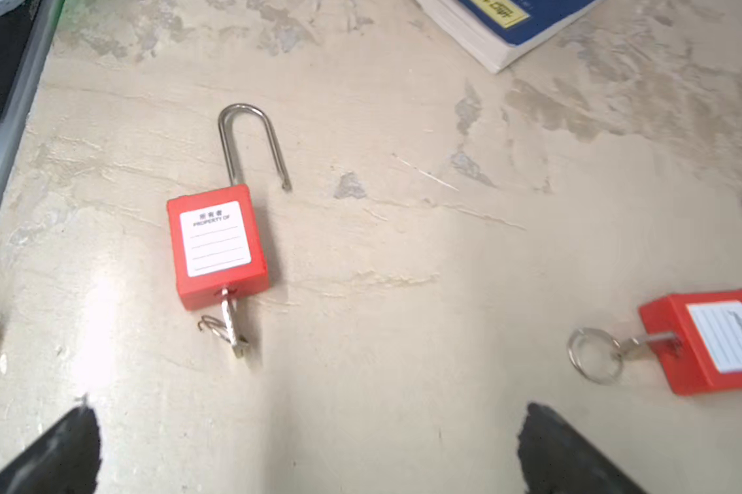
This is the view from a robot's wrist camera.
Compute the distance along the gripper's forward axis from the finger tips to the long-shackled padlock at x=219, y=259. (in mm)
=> 97 mm.
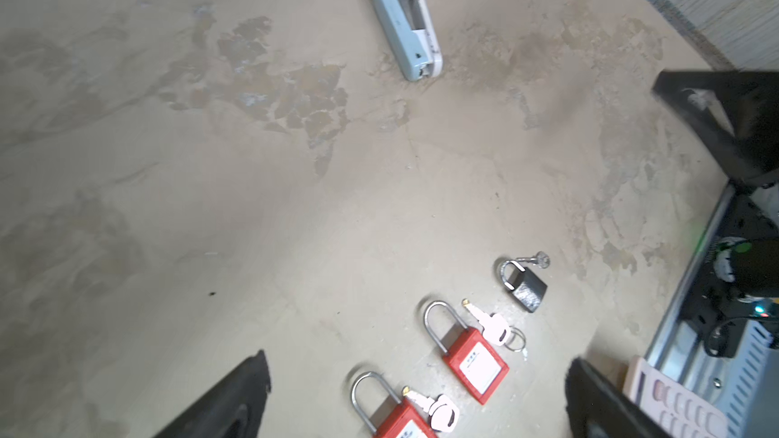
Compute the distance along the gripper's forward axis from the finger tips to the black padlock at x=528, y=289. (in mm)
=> 170 mm.
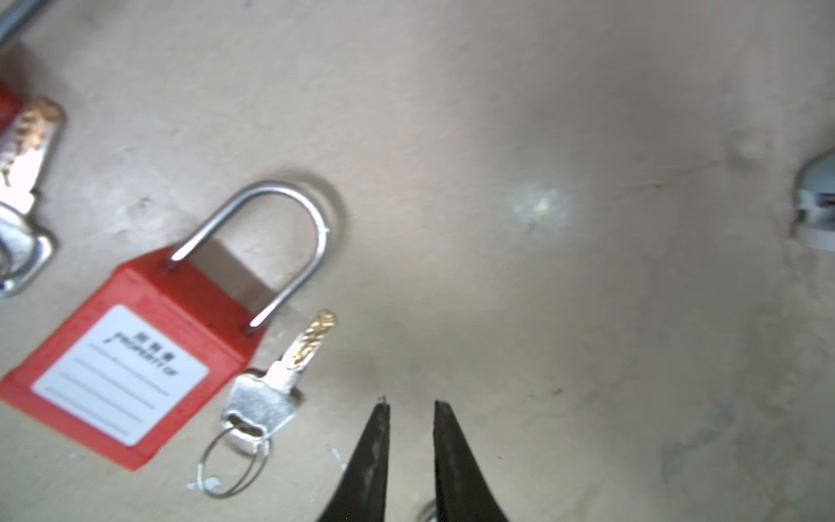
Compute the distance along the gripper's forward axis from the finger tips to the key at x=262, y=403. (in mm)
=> 12 mm.
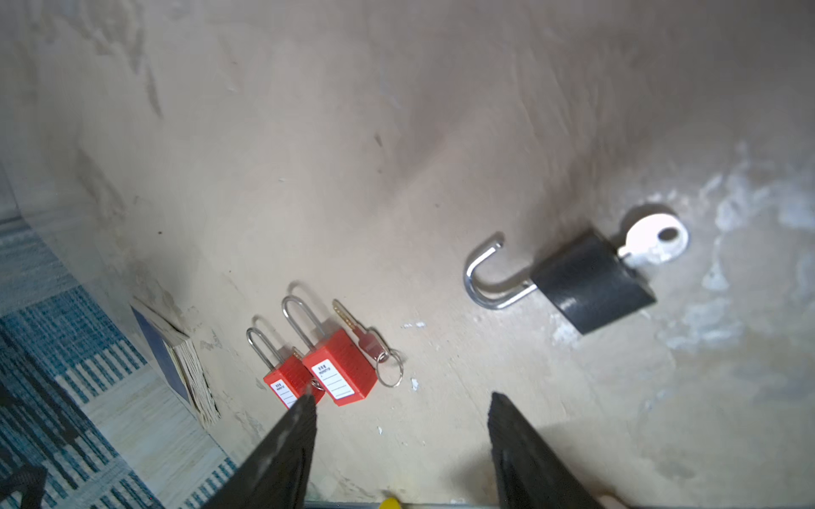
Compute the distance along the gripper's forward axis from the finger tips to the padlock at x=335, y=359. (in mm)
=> 83 mm.
